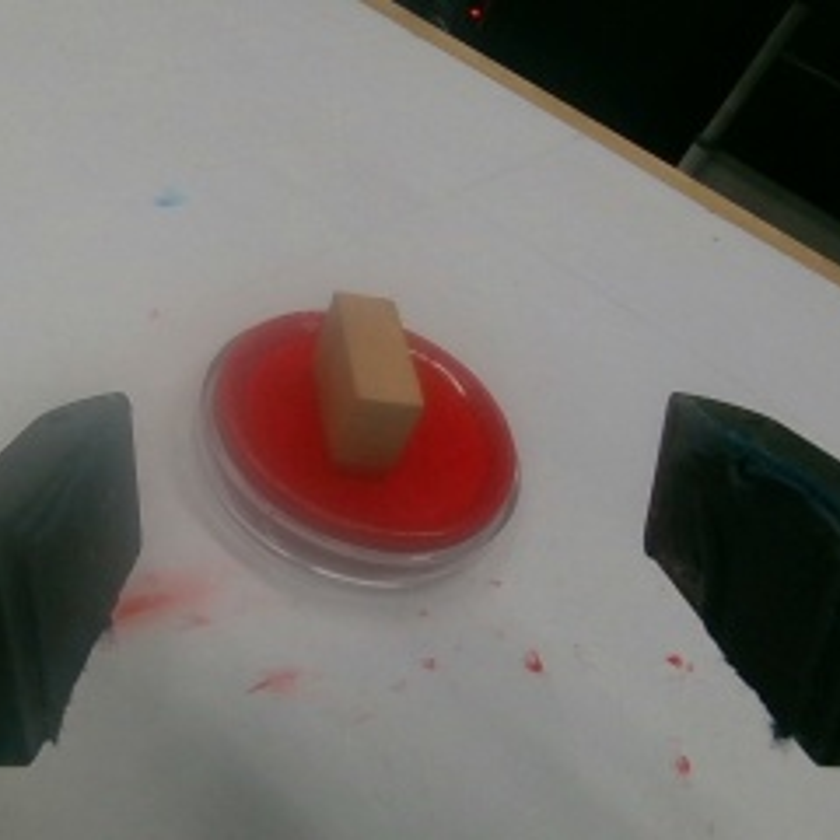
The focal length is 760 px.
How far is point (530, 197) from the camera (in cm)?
33.8
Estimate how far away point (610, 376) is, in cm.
25.7
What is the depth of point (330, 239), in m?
0.26
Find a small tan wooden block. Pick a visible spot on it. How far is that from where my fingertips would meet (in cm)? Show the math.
Where the fingertips would meet: pixel (394, 478), depth ≈ 11.2 cm
Small tan wooden block: pixel (365, 362), depth ≈ 15.9 cm
Forward = object depth − fingertip depth = 15.9 − 11.2 = 4.7 cm
Right of the fingertips ≈ -0.2 cm
Down from the fingertips ≈ -2.1 cm
Total distance = √(forward² + right² + down²) = √(4.7² + (-0.2)² + (-2.1)²) = 5.2 cm
